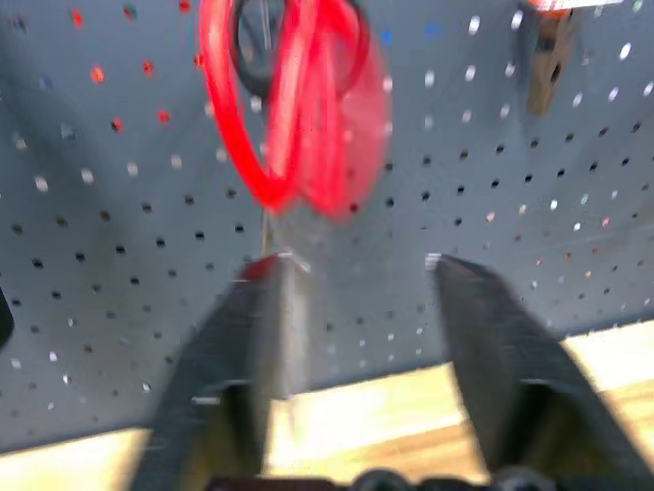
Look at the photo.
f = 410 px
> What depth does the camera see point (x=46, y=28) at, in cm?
19.3cm.
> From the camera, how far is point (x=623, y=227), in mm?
319mm.
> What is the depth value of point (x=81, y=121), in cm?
21.6cm.
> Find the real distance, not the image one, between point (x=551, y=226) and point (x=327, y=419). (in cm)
22.9cm.
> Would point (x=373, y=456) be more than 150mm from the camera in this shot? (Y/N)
Y.
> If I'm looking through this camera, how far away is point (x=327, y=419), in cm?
31.9cm.
